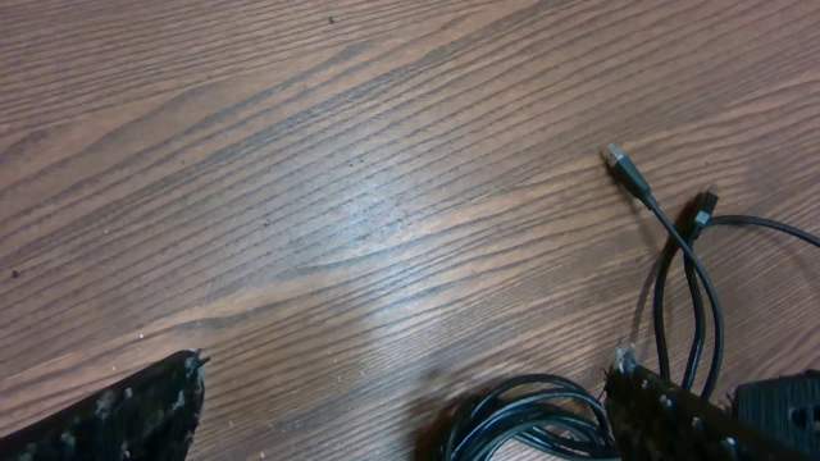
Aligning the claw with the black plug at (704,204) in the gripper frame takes 19 centimeters to the right and 3 centimeters down.
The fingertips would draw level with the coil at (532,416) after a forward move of 9 centimeters.
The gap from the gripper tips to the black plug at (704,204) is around 27 centimeters.
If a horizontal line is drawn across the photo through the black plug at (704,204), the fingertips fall below it.
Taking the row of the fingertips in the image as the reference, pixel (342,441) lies below it.
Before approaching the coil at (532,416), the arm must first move 7 centimeters to the right and 12 centimeters down.
